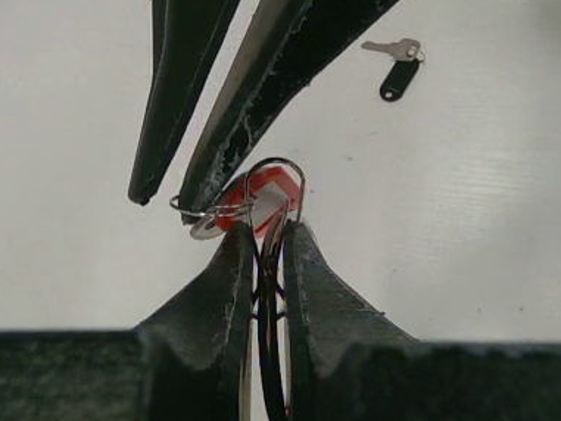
> In this picture, how far from the camera is the spot at (131, 58)?
Approx. 612 mm.
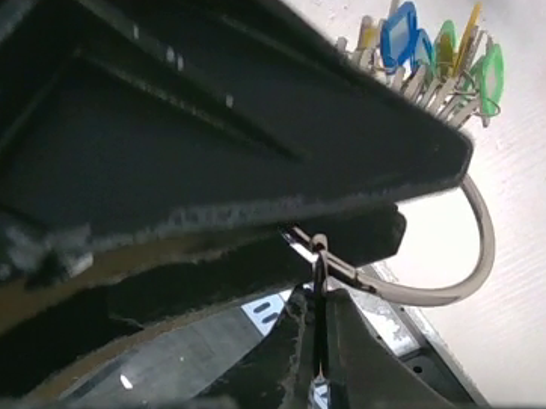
> In this picture, how far from the camera is the spot at (438, 382)?
Approx. 401 mm.
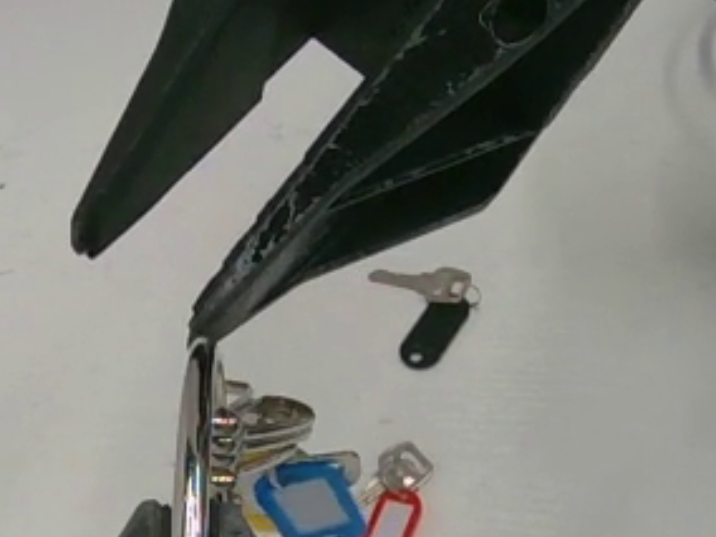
> In this picture, how far from the camera is the spot at (629, 245)?
Approx. 539 mm.
